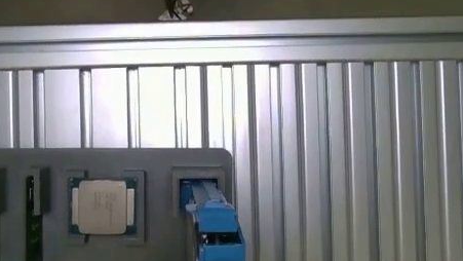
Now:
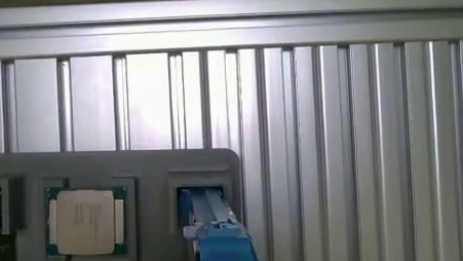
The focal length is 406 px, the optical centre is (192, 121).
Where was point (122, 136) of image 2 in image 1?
[133, 135]
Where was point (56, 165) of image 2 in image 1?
[78, 159]
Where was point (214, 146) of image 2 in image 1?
[210, 146]
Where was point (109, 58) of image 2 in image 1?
[124, 69]
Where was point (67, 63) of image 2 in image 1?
[88, 73]
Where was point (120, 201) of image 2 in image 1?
[131, 190]
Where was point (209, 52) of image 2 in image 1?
[209, 67]
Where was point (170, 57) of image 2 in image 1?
[176, 69]
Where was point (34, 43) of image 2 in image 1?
[61, 56]
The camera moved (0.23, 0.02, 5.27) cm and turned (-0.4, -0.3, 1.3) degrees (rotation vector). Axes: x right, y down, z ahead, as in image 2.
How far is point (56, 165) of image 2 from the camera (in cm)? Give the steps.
Same point in image 1: (78, 159)
Lens distortion: small
With the camera's turn undone = (78, 159) rotated by (0.4, 0.3, -1.3) degrees = (81, 159)
Disparity in x = 81 − 56 = 25 px
Pixels from centre = 81 − 192 = -111 px
Depth = (focal length × move right − pixels from centre × move ahead) ÷ disparity = (406 × 0.23 − (-111) × 5.27) ÷ 25 = (93.38 − (-584.97)) ÷ 25 = 678.35 ÷ 25 = 27.1 cm
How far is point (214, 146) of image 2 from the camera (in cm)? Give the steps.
Same point in image 1: (210, 146)
Lens distortion: small
With the camera's turn undone = (210, 146) rotated by (0.4, 0.3, -1.3) degrees = (213, 143)
Disparity in y = 143 − 146 = -3 px, too small to triangulate
Depth by eye ≈ 28.1 cm
